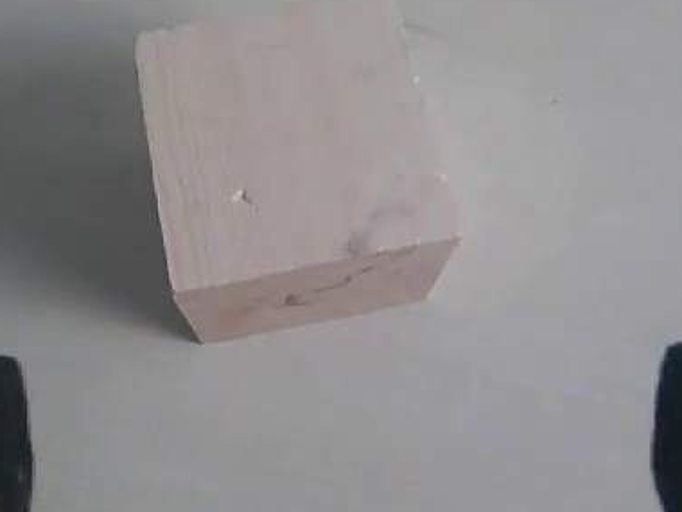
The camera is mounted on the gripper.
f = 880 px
[INFO] end effector advance needed to reach the small wooden cube at pixel [307, 211]: 123 mm.
[INFO] sideways offset of the small wooden cube at pixel [307, 211] from fingertips: Left 7 mm.
